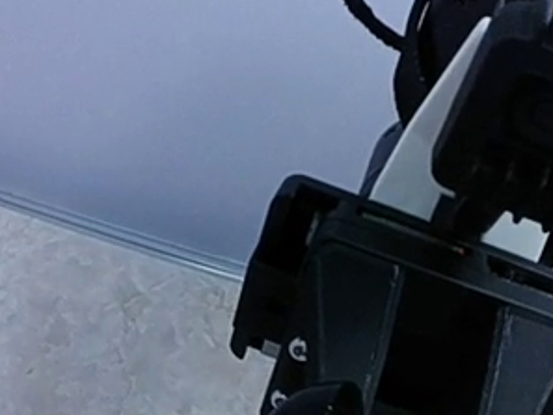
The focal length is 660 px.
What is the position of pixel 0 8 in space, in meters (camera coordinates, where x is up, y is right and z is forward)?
(0.213, -0.302, 0.651)

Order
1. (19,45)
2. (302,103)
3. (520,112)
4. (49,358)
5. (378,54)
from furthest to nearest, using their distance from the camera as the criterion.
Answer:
(19,45)
(302,103)
(378,54)
(49,358)
(520,112)

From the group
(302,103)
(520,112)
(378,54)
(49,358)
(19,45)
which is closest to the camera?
(520,112)

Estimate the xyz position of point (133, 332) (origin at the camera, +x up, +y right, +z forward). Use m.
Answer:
(-0.112, -0.132, 0.586)

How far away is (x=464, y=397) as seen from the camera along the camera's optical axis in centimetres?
14.1

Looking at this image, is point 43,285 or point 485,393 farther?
point 43,285

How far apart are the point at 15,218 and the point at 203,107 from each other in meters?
0.241

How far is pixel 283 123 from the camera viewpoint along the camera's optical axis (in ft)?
2.104

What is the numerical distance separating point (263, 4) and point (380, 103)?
0.469ft

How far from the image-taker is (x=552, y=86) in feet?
0.376

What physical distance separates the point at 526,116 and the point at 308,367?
70 millimetres

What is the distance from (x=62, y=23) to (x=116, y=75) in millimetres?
81

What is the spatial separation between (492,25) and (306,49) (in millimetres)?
493

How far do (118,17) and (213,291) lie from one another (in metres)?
0.286

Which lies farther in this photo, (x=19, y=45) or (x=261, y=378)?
(x=19, y=45)

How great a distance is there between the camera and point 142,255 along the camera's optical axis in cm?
67.0

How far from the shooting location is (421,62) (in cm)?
21.9

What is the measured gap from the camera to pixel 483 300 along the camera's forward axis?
15.6 cm

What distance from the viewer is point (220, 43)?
615mm

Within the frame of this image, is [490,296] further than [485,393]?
Yes

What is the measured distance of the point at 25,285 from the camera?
0.606m

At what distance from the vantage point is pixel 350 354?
0.137 m

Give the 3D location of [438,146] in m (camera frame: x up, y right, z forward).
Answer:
(0.014, 0.035, 0.140)
